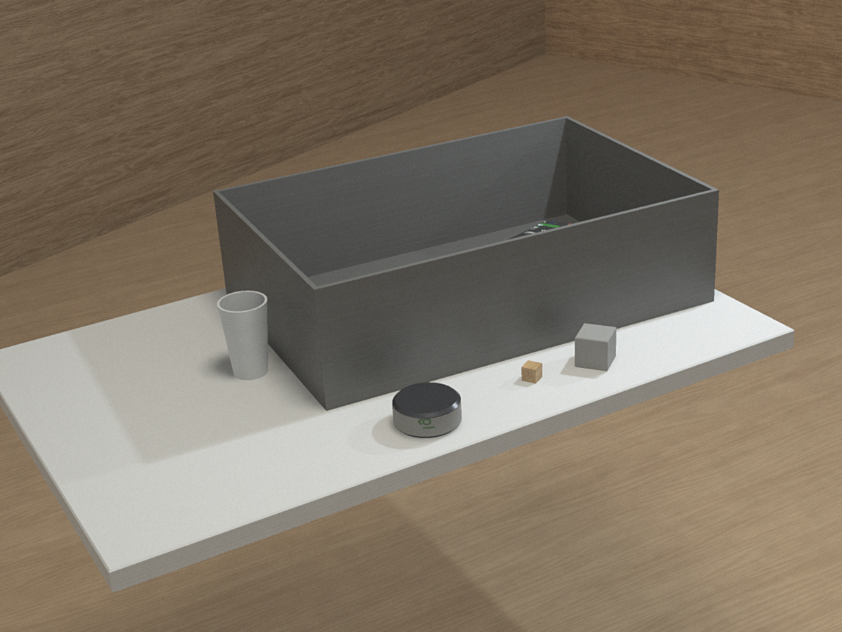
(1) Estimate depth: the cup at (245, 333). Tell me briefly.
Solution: About 1.76 m from the camera.
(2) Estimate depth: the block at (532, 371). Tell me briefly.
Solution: About 1.74 m from the camera.
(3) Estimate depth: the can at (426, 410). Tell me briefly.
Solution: About 1.63 m from the camera.
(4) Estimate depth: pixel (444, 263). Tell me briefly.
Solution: About 1.71 m from the camera.
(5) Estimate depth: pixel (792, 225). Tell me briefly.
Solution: About 4.26 m from the camera.
